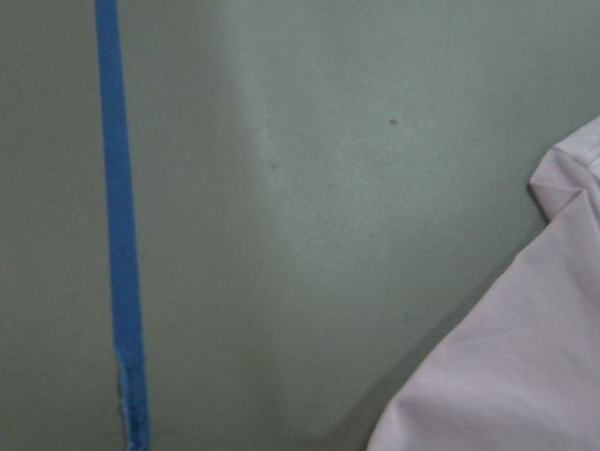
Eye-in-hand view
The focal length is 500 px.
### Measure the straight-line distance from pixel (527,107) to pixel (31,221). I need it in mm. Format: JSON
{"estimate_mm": 227}

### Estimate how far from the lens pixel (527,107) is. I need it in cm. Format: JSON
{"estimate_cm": 24}

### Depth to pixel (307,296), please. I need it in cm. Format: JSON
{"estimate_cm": 19}

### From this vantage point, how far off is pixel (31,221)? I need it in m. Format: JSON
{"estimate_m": 0.19}

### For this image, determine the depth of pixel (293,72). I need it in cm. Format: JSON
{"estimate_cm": 24}

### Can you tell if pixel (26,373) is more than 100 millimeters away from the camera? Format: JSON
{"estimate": true}

